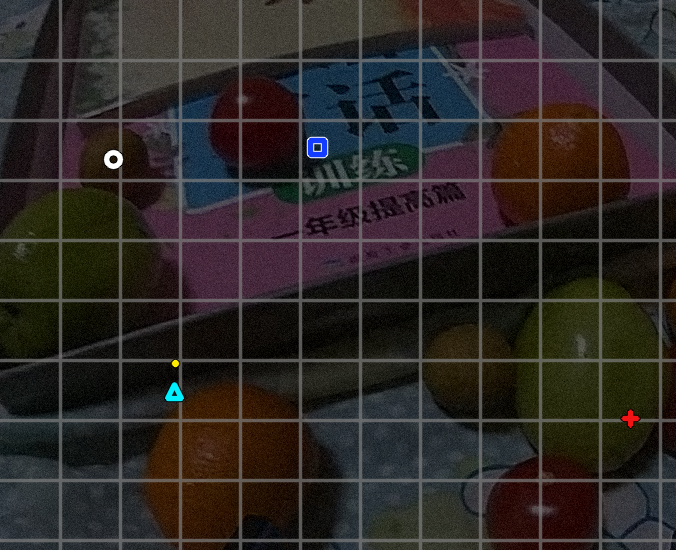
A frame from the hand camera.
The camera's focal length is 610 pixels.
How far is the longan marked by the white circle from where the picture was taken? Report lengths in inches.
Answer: 7.6 inches
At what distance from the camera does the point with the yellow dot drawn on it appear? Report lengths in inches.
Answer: 5.5 inches
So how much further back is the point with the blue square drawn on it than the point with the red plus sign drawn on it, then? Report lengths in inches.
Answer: 3.4 inches
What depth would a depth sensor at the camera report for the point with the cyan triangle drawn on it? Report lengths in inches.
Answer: 5.6 inches
